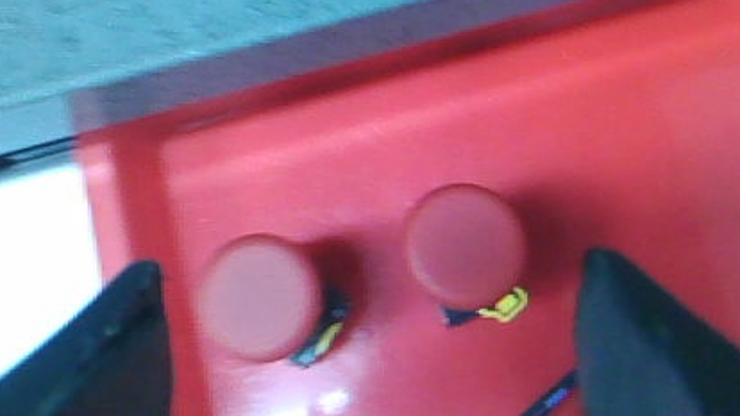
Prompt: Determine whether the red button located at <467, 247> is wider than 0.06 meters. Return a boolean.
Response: False

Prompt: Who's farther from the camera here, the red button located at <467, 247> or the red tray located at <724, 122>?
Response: red tray

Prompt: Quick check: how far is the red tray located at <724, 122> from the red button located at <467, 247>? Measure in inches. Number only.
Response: 5.5

